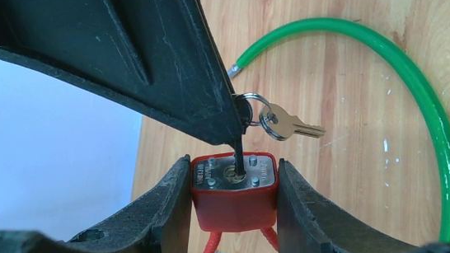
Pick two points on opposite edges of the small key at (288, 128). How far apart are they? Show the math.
Real size: about 1.0 cm
Edge pixels: (283, 140), (295, 116)
Size in the image = sqrt((295 - 283)^2 + (140 - 116)^2) = 27 px
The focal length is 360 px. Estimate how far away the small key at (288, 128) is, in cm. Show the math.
Depth = focal length * real size / size in the image = 360 * 1.0 / 27 = 13.3 cm
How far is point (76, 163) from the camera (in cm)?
60.7
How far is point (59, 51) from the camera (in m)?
0.108
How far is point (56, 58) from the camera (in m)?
0.108
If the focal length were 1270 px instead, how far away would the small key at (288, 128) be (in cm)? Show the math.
Depth = focal length * real size / size in the image = 1270 * 1.0 / 27 = 47.0 cm
